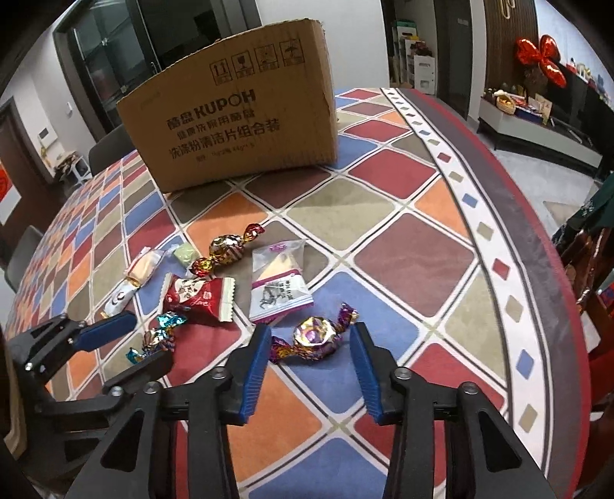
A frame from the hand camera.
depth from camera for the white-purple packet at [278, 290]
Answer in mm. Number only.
143
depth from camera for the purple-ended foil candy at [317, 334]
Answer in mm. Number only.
119
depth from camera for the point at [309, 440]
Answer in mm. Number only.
100
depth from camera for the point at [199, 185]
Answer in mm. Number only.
263
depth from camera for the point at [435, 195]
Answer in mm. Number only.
182
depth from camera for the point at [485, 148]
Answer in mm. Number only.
207
